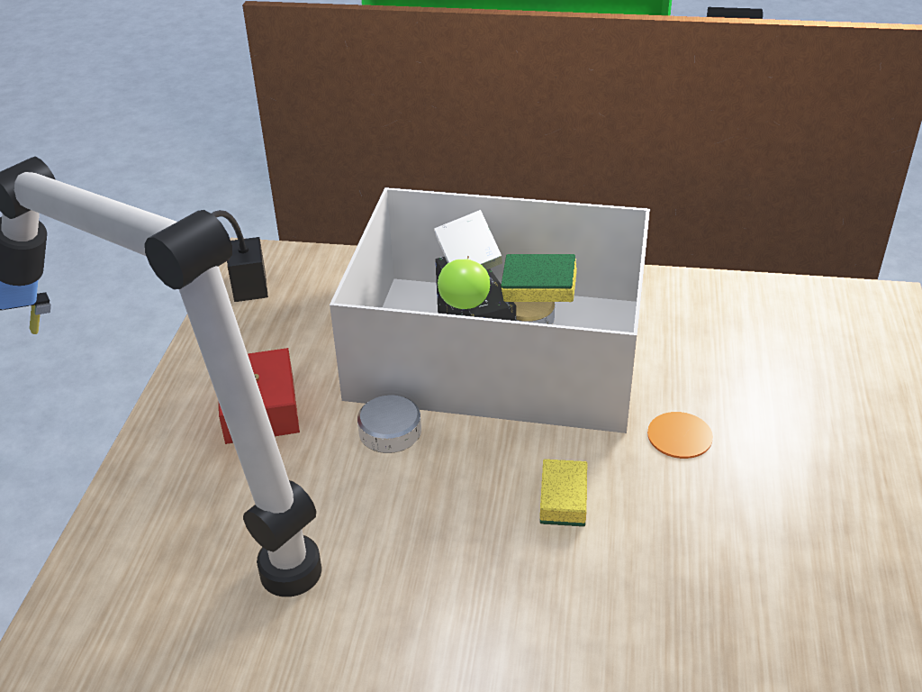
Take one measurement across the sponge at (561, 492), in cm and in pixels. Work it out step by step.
True size: about 5.7 cm
Edge pixels: (541, 491), (587, 494)
Apparent size = sqrt((587 - 541)^2 + (494 - 491)^2) = 46 px
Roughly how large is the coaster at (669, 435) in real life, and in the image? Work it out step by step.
True size: about 8.7 cm
Edge pixels: (647, 435), (712, 435)
Apparent size = 712 - 647 = 65 px
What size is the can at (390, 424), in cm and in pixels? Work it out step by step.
True size: about 8.4 cm
Edge pixels: (357, 424), (420, 424)
Apparent size = 420 - 357 = 63 px
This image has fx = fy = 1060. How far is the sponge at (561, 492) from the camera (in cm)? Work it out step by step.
Distance = focal length * true size / apparent size = 1060 * 5.7 / 46 = 131.3 cm
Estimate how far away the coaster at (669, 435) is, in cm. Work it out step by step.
Distance = focal length * true size / apparent size = 1060 * 8.7 / 65 = 141.9 cm
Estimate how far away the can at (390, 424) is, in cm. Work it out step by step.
Distance = focal length * true size / apparent size = 1060 * 8.4 / 63 = 141.3 cm
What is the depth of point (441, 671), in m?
1.152
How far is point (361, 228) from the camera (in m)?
2.088
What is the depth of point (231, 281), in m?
1.655
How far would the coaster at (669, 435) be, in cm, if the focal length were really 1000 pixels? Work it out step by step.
Distance = focal length * true size / apparent size = 1000 * 8.7 / 65 = 133.8 cm
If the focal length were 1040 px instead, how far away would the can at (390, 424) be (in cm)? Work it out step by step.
Distance = focal length * true size / apparent size = 1040 * 8.4 / 63 = 138.7 cm
